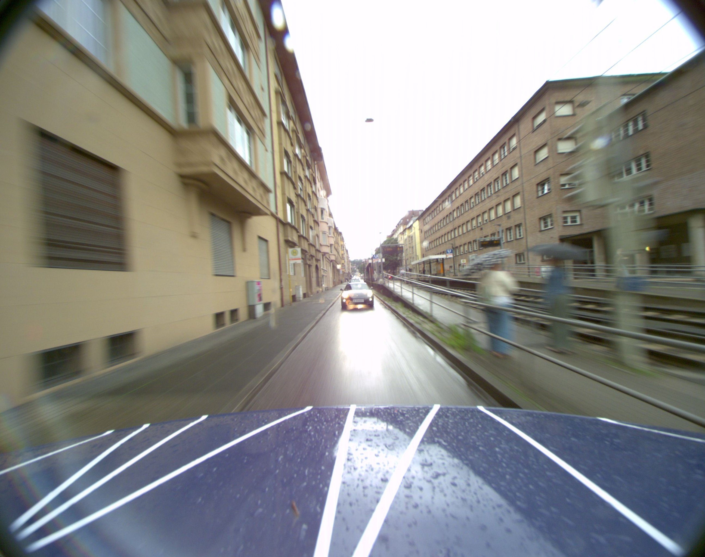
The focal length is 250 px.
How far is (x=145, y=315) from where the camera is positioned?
5.01 metres

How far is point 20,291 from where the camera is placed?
3.18 metres

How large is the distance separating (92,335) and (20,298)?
1062 mm

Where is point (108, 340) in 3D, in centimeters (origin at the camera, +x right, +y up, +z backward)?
(-424, -102, -427)

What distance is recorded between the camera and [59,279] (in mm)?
3671

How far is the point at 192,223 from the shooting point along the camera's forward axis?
655 cm

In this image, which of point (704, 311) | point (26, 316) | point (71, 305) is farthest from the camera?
point (704, 311)

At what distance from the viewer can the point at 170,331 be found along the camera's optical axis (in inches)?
223

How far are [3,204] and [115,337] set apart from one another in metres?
2.35

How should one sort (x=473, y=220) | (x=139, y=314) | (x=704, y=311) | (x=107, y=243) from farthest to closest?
(x=473, y=220)
(x=704, y=311)
(x=139, y=314)
(x=107, y=243)

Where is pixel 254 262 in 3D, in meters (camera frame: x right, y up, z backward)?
(-4.25, 0.81, -10.56)

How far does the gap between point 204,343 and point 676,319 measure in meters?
13.5

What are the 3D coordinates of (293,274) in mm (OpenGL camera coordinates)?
(-4310, 480, -17672)

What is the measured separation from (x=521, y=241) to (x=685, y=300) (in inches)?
844

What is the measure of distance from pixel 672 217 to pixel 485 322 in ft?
65.8

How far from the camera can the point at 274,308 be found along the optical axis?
42.2 feet

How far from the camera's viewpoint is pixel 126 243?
4739mm

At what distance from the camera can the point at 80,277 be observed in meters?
3.95

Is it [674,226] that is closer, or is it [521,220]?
[674,226]

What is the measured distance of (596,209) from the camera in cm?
327

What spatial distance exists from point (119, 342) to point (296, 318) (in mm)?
6098

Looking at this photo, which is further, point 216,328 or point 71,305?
point 216,328

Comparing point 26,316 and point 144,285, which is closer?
point 26,316
